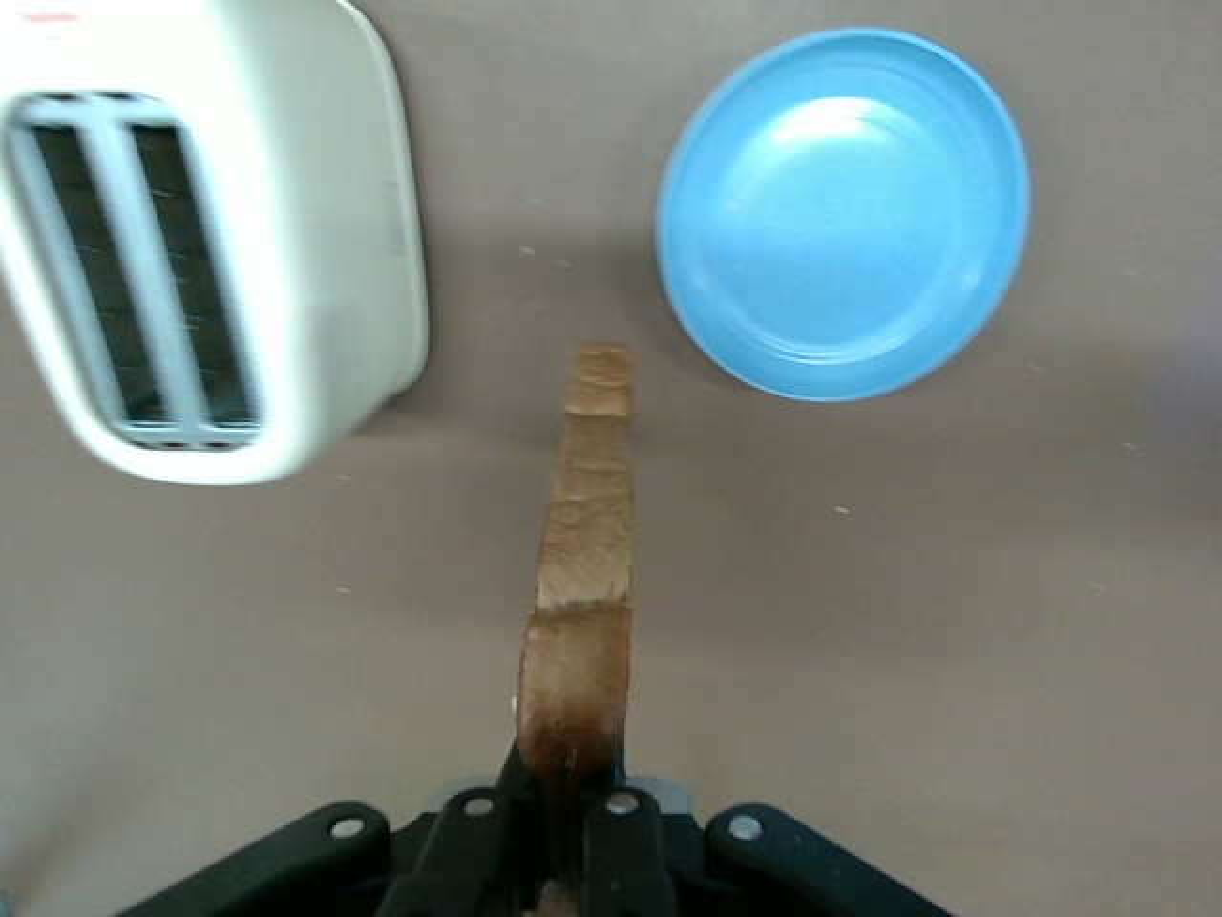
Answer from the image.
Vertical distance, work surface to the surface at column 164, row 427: 6.2 in.
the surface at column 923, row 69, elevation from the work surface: 0.7 in.
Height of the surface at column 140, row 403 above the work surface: 5.9 in.
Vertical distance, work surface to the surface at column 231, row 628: 0.0 in.
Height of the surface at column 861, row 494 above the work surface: 0.0 in.
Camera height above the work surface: 18.0 in.
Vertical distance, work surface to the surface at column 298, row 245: 5.8 in.
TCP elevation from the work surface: 13.3 in.
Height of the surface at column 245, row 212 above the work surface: 6.3 in.
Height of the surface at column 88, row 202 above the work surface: 5.6 in.
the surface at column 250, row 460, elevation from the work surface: 6.3 in.
